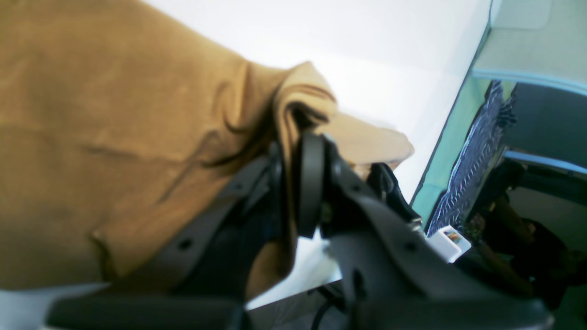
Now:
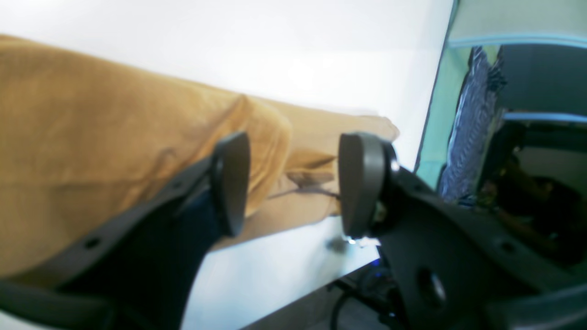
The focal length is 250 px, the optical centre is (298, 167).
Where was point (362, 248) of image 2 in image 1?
hidden
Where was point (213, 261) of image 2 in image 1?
hidden
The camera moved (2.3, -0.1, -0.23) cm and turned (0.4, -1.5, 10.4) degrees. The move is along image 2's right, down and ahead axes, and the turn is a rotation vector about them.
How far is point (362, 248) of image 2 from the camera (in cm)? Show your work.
Match in image 1: hidden, so can't triangulate
Depth by eye ≈ 39.7 cm
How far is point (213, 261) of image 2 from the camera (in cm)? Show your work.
Match in image 1: hidden, so can't triangulate
Depth by eye ≈ 22.1 cm
